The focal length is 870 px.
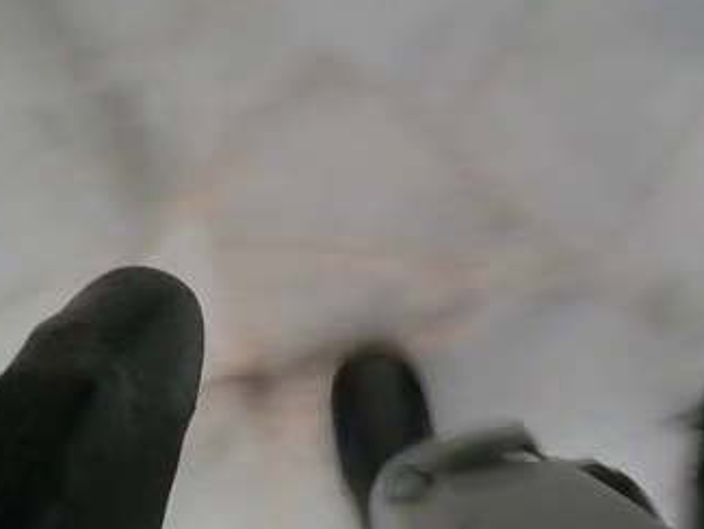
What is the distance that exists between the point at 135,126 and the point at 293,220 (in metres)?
0.12

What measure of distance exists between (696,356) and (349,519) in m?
0.28

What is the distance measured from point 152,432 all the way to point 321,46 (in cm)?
55.3

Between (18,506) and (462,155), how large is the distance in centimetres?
56.0

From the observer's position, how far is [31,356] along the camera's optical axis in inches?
3.18

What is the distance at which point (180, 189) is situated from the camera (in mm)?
610

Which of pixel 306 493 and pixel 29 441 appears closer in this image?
pixel 29 441

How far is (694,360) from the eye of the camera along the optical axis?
24.18 inches

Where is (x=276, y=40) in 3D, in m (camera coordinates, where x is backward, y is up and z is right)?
(-0.609, 0.153, -0.050)

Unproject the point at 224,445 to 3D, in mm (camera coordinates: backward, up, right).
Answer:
(-604, -125, -86)

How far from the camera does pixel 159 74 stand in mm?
612

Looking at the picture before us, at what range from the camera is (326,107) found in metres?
0.61

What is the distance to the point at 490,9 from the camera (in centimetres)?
60.9

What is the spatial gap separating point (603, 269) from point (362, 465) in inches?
8.52

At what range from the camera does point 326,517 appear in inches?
23.85

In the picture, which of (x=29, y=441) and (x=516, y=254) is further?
(x=516, y=254)

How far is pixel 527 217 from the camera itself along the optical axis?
0.60 meters

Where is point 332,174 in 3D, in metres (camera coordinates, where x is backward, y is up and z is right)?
(-0.607, 0.061, -0.012)

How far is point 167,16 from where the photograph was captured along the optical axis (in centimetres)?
61.2

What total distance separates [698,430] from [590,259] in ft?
0.49

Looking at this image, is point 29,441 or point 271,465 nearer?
point 29,441
